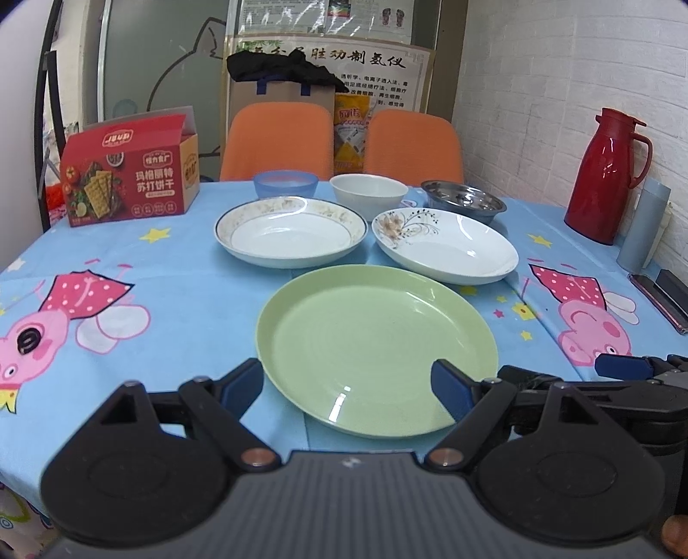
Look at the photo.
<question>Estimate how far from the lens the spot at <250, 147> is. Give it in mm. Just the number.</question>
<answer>927</answer>
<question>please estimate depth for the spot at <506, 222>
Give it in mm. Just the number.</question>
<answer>540</answer>
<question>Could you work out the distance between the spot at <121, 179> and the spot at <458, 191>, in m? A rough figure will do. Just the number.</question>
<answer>0.56</answer>
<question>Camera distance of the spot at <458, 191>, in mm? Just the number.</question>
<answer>528</answer>
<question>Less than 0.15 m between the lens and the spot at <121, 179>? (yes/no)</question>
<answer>No</answer>
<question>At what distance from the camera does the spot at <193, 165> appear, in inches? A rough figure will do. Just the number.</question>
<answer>18</answer>
